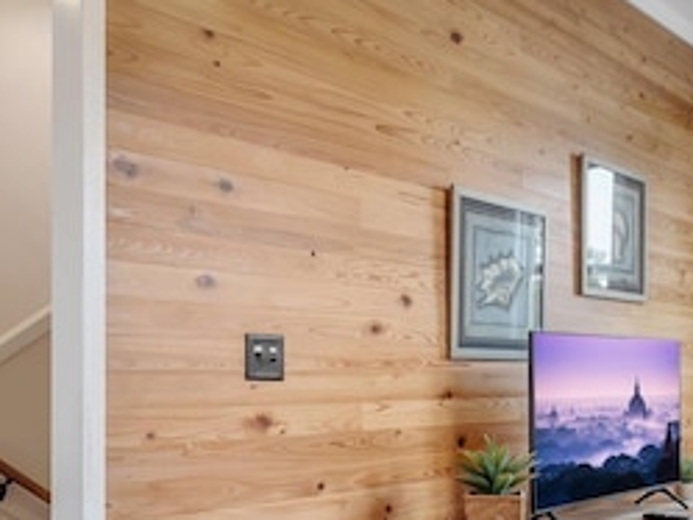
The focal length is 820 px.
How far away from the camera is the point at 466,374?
8.53 feet

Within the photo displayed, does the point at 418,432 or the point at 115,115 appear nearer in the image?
the point at 115,115

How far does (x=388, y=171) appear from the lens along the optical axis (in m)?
2.45

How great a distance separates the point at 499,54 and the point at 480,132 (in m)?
0.32

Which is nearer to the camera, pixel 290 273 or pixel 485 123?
pixel 290 273

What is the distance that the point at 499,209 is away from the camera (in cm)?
278

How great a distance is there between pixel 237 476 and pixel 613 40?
251cm

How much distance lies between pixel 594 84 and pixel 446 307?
1.33 m

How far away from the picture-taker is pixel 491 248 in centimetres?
273

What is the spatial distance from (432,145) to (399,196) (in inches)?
9.2

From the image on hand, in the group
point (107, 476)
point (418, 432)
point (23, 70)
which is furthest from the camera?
point (23, 70)

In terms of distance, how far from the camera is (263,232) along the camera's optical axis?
2110mm

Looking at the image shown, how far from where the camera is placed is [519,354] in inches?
110

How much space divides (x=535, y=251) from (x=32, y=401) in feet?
5.99

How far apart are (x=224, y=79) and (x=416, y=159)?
69cm

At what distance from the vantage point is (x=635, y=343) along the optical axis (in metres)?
2.80

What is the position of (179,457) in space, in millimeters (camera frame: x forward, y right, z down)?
(1863, -385, 464)

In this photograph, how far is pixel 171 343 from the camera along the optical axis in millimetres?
1887

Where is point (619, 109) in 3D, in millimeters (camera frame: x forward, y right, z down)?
(3475, 1147, -612)

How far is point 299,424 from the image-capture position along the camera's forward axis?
2.11m

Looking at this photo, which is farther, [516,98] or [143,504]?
[516,98]

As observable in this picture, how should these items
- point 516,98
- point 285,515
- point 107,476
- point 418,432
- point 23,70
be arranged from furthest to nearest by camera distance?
1. point 23,70
2. point 516,98
3. point 418,432
4. point 285,515
5. point 107,476

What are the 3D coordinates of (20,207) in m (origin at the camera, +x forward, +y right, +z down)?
(3.74, -1.44, -0.21)
